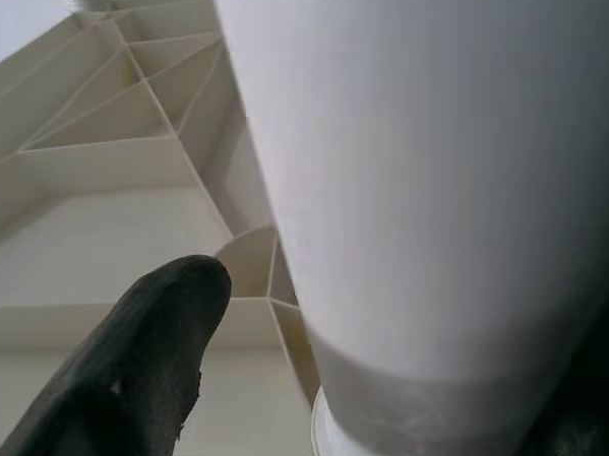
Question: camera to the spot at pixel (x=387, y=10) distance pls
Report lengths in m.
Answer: Looks like 0.04 m.

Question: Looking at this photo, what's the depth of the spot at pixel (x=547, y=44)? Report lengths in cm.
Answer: Estimated at 4 cm.

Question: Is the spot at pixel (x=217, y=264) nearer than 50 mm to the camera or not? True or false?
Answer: false

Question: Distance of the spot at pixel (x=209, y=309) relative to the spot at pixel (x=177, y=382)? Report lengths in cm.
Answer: Around 2 cm.

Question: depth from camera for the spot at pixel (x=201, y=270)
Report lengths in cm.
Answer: Close to 9 cm.

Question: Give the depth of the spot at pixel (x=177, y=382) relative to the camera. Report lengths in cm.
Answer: Depth: 7 cm.

